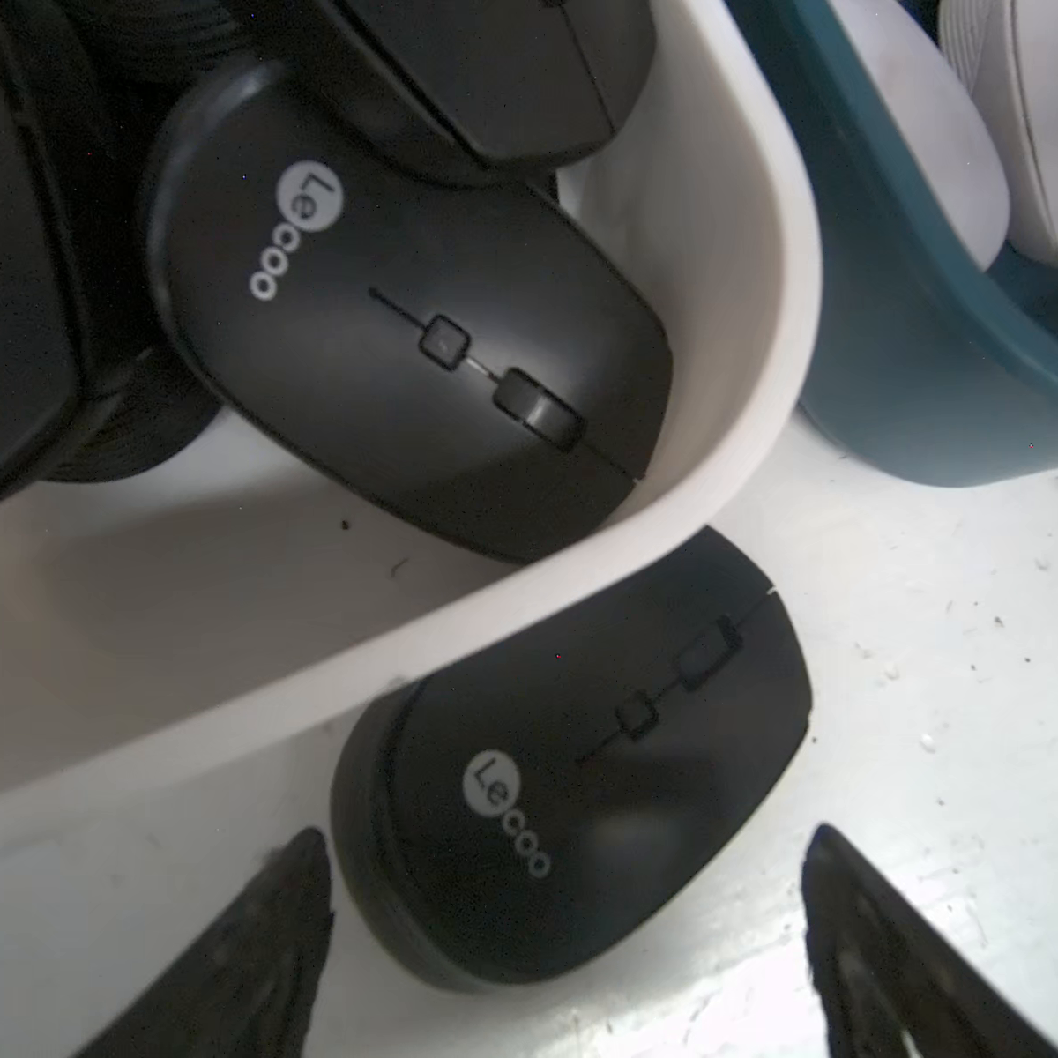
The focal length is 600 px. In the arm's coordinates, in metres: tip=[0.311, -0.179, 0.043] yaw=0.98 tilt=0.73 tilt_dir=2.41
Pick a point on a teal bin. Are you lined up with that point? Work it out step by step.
Teal bin: at (1017, 368)
Spot straight below the gripper: (562, 850)
Offset right in the image ~ 0.060 m
Offset up in the image ~ 0.065 m
Image right, in the arm's axes = (cos(yaw), sin(yaw)) = (cos(0.98), sin(0.98)) = (0.557, 0.830)
Image up, in the arm's axes = (-sin(yaw), cos(yaw)) = (-0.830, 0.557)
Move = offset right * image right + offset up * image up = 0.060 * (0.557, 0.830) + 0.065 * (-0.830, 0.557) = (-0.021, 0.086) m
Goal = tip + move = (0.311, -0.179) + (-0.021, 0.086) = (0.290, -0.093) m
Length of the move = sqrt((-0.021)**2 + 0.086**2) = 0.089 m
Lined up (within 0.02 m)? 0.089 >= 0.02, so no
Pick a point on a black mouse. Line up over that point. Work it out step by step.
Black mouse: at (541, 787)
Spot straight below the gripper: (562, 850)
Offset right in the image ~ -0.004 m
Offset up in the image ~ 0.009 m
Image right, in the arm's axes = (cos(yaw), sin(yaw)) = (cos(0.98), sin(0.98)) = (0.557, 0.830)
Image up, in the arm's axes = (-sin(yaw), cos(yaw)) = (-0.830, 0.557)
Move = offset right * image right + offset up * image up = -0.004 * (0.557, 0.830) + 0.009 * (-0.830, 0.557) = (-0.010, 0.002) m
Goal = tip + move = (0.311, -0.179) + (-0.010, 0.002) = (0.301, -0.177) m
Length of the move = sqrt((-0.010)**2 + 0.002**2) = 0.010 m
Already lined up (within 0.02 m)? 0.010 < 0.02, so yes
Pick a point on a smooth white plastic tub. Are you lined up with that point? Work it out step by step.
Smooth white plastic tub: at (118, 585)
Spot straight below the gripper: (562, 850)
Offset right in the image ~ -0.089 m
Offset up in the image ~ 0.044 m
Image right, in the arm's axes = (cos(yaw), sin(yaw)) = (cos(0.98), sin(0.98)) = (0.557, 0.830)
Image up, in the arm's axes = (-sin(yaw), cos(yaw)) = (-0.830, 0.557)
Move = offset right * image right + offset up * image up = -0.089 * (0.557, 0.830) + 0.044 * (-0.830, 0.557) = (-0.086, -0.049) m
Goal = tip + move = (0.311, -0.179) + (-0.086, -0.049) = (0.225, -0.228) m
Length of the move = sqrt((-0.086)**2 + (-0.049)**2) = 0.099 m
Lined up (within 0.02 m)? 0.099 >= 0.02, so no
